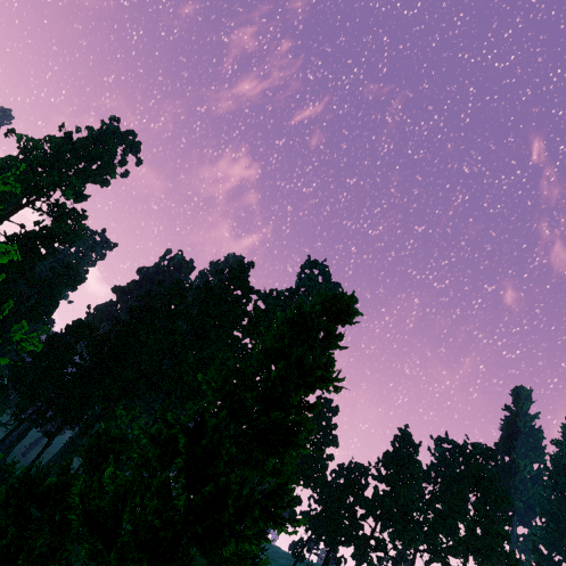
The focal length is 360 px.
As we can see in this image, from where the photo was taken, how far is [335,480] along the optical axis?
69.9 metres

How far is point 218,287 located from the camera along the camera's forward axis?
5754 cm

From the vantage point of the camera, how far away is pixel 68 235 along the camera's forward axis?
6173cm

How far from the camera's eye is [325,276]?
6958 centimetres

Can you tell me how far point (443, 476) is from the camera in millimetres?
64480

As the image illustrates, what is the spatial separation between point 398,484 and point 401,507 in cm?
395

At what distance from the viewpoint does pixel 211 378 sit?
47.8ft

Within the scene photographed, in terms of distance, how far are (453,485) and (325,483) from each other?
20999 millimetres

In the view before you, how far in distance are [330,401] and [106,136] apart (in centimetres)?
6596

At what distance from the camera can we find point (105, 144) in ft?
221

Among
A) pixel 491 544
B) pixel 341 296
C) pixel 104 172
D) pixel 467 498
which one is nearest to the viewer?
pixel 341 296

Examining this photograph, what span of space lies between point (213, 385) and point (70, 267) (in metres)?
59.0

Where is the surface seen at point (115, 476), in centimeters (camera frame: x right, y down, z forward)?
(-562, 641, 1274)

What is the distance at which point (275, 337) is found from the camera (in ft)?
54.8

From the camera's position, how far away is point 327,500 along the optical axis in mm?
60424

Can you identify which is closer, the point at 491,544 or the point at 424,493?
the point at 491,544

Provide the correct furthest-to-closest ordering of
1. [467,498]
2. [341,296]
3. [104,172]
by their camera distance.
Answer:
[104,172]
[467,498]
[341,296]

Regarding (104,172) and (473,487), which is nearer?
(473,487)

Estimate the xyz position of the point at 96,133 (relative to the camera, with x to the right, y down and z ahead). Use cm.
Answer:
(-3381, -2707, 6341)

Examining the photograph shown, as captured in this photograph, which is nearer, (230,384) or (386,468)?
(230,384)

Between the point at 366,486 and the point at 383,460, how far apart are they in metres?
5.91

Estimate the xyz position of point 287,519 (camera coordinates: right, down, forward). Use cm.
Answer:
(13, 782, 1287)

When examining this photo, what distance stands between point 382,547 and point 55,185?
7734 cm
